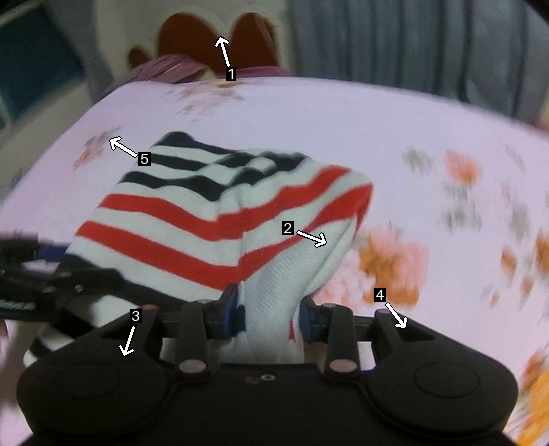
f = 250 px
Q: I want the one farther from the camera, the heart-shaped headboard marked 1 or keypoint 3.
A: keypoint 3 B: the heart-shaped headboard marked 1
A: B
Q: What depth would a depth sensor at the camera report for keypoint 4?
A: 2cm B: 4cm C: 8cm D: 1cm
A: C
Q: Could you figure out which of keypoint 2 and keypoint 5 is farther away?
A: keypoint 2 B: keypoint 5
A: B
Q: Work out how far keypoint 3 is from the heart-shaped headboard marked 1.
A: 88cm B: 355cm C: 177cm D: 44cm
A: C
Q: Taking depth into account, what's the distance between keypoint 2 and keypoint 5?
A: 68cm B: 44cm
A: B
